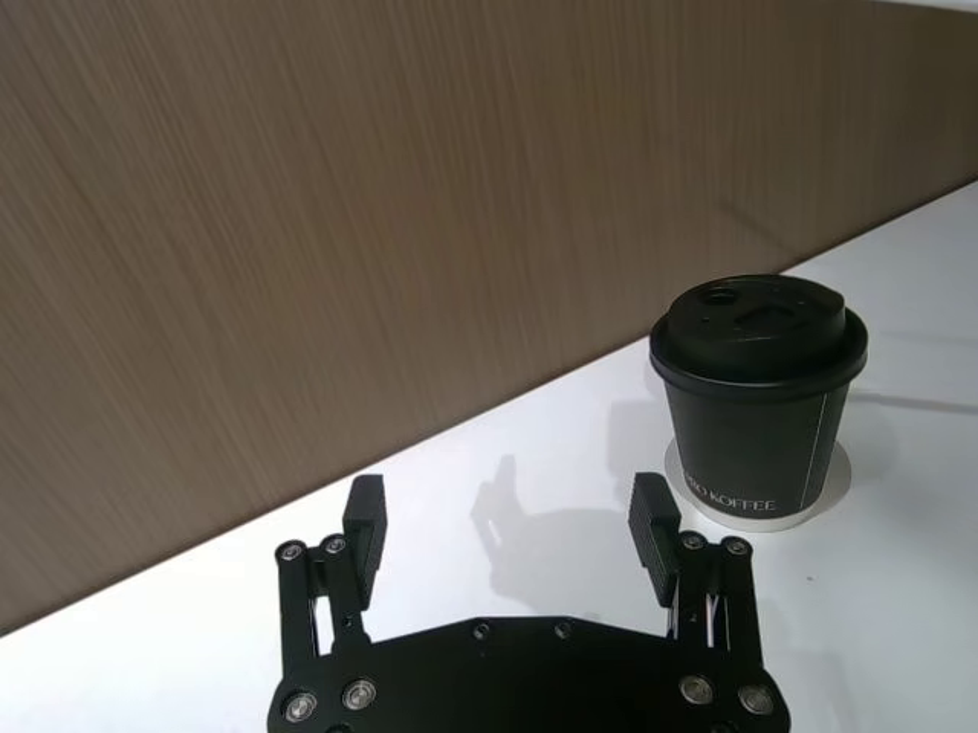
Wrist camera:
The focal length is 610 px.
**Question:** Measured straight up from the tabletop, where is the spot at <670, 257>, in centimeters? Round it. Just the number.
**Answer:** 6

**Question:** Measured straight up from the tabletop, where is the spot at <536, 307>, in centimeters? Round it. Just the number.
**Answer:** 6

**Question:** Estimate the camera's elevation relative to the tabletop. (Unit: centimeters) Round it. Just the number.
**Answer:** 24

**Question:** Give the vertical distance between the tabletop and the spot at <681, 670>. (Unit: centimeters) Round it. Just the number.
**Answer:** 15

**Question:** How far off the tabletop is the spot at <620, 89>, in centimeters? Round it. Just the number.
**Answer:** 19

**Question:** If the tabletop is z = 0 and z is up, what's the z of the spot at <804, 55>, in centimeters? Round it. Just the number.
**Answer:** 17

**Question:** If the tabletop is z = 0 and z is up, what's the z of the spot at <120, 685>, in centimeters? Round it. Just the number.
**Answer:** 0

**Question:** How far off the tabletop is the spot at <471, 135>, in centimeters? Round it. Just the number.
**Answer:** 19

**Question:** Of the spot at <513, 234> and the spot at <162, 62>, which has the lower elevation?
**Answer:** spot at <513, 234>

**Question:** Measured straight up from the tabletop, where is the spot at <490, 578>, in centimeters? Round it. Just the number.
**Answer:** 0

